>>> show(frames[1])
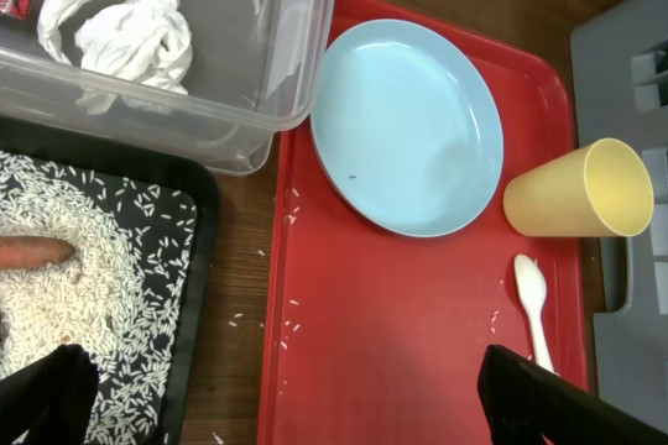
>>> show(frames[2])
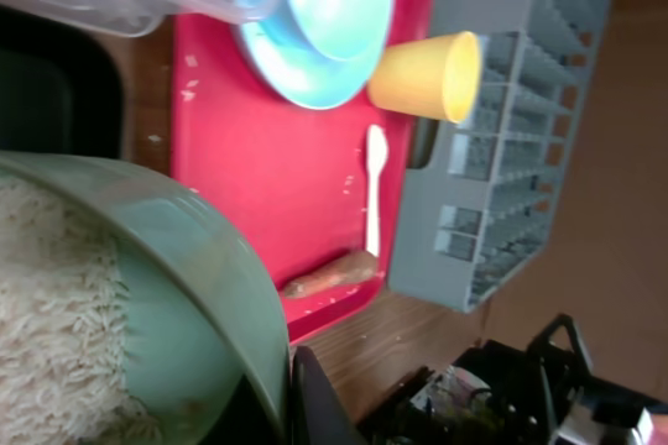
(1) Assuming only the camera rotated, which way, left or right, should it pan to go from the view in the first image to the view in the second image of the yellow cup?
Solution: Right.
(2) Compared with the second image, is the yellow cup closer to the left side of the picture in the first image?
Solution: No.
